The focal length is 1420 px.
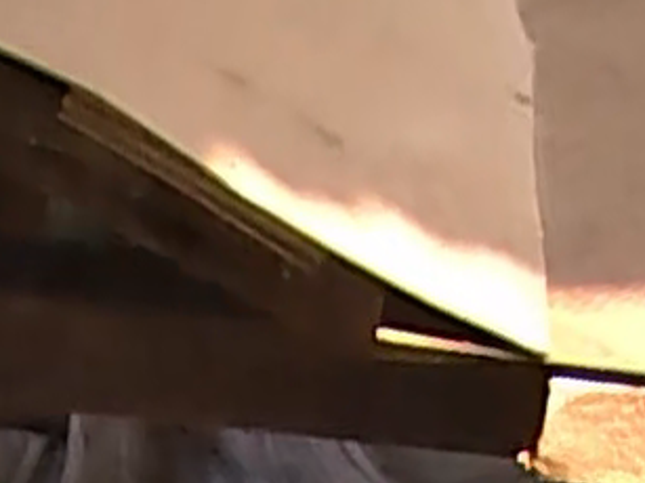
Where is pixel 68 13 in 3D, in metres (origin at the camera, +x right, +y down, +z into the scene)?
(-0.098, -0.088, 0.548)

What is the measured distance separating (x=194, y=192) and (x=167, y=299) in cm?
7.1

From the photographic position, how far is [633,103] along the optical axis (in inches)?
24.64

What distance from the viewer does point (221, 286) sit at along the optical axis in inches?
19.78

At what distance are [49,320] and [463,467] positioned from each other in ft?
1.11

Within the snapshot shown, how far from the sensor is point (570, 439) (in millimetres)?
481

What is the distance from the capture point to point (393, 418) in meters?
0.54

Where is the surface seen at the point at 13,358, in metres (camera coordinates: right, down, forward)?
(-0.124, 0.047, 0.559)

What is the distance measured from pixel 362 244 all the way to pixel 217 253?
0.210 ft

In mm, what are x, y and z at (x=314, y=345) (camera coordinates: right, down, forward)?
(-3, 37, 502)

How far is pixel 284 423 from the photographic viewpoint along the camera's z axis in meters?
0.56

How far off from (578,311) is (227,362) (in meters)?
0.13

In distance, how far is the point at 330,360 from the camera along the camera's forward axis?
50.8 cm

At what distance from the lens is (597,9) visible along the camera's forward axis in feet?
2.31

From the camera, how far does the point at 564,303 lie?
0.49 meters

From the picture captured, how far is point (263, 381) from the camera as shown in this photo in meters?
0.53

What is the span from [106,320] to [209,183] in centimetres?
11.1
